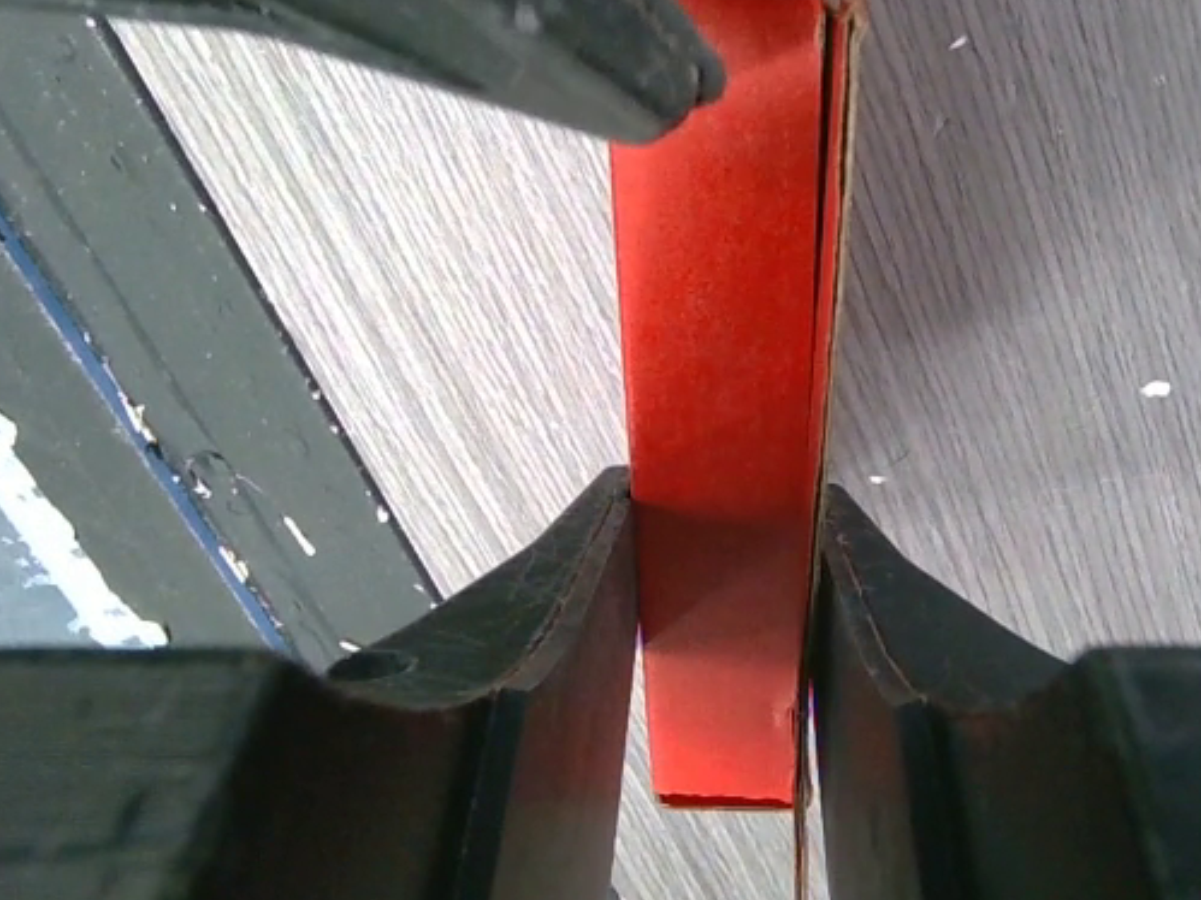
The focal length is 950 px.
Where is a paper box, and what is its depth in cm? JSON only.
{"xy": [728, 210], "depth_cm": 10.2}
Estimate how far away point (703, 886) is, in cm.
28.8
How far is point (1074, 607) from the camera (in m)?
0.22
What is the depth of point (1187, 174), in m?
0.17
